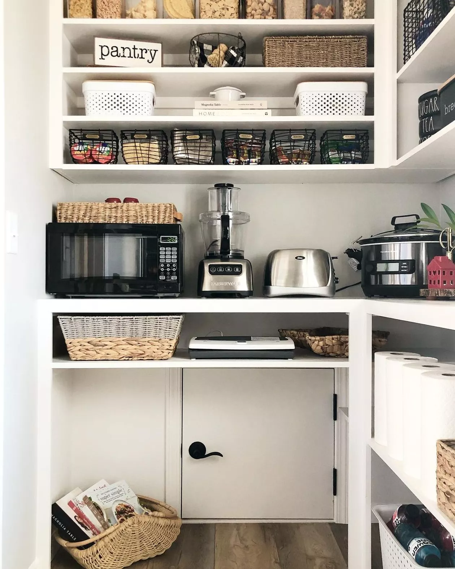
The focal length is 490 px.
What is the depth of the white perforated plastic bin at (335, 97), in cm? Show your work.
Endpoints: (293, 99), (366, 99)
Real span: about 27.1 cm
Span in pixels = 366 - 293 = 73 px
Distance from the camera = focal length * real span / span in pixels = 490 * 27.1 / 73 = 181.9 cm
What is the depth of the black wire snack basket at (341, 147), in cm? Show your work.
Endpoints: (319, 146), (369, 146)
Real span: about 19.1 cm
Span in pixels = 369 - 319 = 50 px
Distance from the camera = focal length * real span / span in pixels = 490 * 19.1 / 50 = 187.2 cm
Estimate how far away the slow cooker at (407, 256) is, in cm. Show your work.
Endpoints: (360, 253), (446, 253)
Real span: about 28.5 cm
Span in pixels = 446 - 360 = 86 px
Distance from the camera = focal length * real span / span in pixels = 490 * 28.5 / 86 = 162.4 cm
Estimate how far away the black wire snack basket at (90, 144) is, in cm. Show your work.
Endpoints: (69, 146), (118, 146)
Real span: about 18.8 cm
Span in pixels = 118 - 69 = 49 px
Distance from the camera = focal length * real span / span in pixels = 490 * 18.8 / 49 = 188.0 cm
